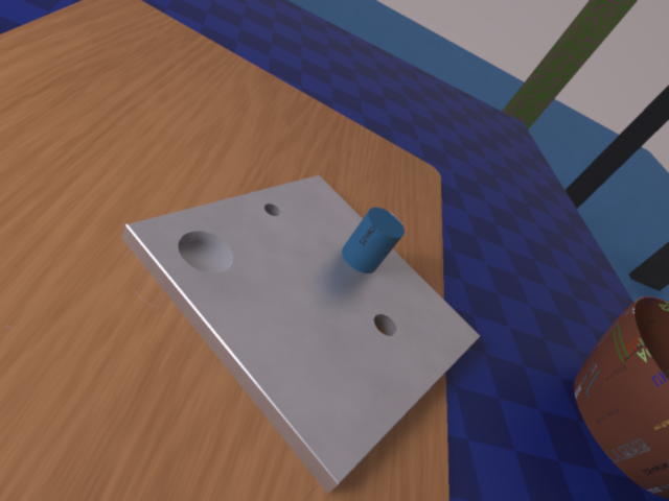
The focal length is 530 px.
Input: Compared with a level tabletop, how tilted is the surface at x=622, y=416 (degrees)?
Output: 76
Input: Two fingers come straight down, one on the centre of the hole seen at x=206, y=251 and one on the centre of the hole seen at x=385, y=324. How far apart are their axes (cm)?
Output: 13
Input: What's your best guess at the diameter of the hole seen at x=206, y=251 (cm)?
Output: 4
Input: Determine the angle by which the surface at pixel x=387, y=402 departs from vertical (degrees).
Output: 90
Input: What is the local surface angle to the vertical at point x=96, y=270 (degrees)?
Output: 90
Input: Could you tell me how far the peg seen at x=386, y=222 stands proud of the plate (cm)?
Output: 4
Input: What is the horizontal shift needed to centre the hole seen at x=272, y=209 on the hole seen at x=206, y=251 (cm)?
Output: 8
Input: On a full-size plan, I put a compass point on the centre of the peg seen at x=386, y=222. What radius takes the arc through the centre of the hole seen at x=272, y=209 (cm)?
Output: 8
